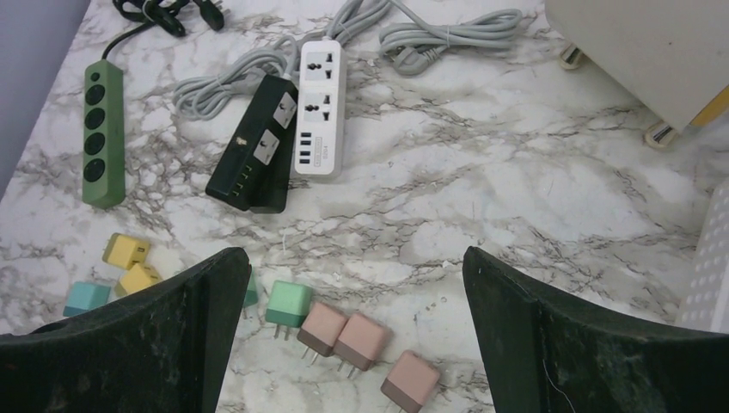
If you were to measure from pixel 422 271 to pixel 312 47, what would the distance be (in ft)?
0.94

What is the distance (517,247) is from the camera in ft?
1.26

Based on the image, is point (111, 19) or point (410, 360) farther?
point (111, 19)

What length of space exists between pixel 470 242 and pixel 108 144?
1.734ft

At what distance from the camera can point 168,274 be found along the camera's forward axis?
485mm

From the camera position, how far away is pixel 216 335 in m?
0.12

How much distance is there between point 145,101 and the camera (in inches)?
23.13

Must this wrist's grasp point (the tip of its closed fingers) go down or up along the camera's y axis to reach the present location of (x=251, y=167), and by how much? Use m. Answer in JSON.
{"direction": "up", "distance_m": 0.065}

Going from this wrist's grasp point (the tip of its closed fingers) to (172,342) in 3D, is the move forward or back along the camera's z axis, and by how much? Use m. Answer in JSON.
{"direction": "back", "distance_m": 0.057}

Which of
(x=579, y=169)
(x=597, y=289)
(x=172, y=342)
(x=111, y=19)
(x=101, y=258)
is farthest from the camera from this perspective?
(x=111, y=19)

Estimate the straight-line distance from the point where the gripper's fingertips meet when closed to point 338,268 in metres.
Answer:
0.28

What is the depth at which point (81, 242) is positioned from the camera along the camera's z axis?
1.774ft

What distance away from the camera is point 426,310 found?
390 mm

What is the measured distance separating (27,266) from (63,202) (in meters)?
0.11

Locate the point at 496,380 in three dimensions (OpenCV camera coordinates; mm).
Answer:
(40, 53, 115)

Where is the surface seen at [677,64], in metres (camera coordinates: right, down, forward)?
(0.223, -0.103, 0.264)

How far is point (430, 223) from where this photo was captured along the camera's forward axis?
0.41 m

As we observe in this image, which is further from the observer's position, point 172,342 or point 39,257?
point 39,257

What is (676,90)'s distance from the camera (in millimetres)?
282

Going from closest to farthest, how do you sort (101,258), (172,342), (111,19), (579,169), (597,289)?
(172,342), (597,289), (579,169), (101,258), (111,19)

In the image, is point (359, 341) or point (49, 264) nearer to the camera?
point (359, 341)

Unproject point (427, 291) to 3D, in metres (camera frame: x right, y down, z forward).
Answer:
(0.065, 0.087, 0.395)

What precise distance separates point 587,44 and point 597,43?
0.052 ft

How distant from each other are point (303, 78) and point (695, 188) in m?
0.42

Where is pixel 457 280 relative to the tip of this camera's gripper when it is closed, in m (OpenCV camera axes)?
(0.101, 0.057, 0.241)

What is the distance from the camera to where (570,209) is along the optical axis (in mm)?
381

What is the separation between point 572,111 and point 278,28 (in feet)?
1.38
